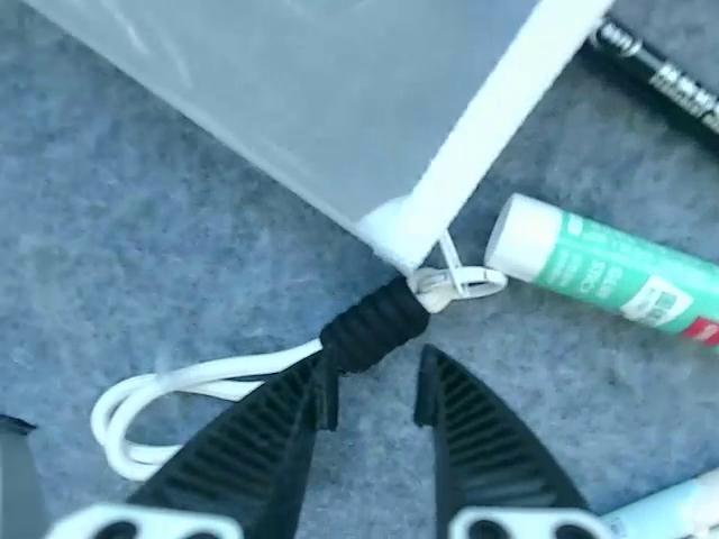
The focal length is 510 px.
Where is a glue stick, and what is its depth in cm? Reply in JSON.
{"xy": [607, 270], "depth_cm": 12.2}
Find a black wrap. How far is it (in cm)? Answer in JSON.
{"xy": [375, 323], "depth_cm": 14.1}
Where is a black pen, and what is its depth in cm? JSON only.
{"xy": [663, 73], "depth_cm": 11.6}
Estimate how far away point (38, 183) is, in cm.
15.8
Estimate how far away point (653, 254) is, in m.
0.122
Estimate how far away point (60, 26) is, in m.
0.144
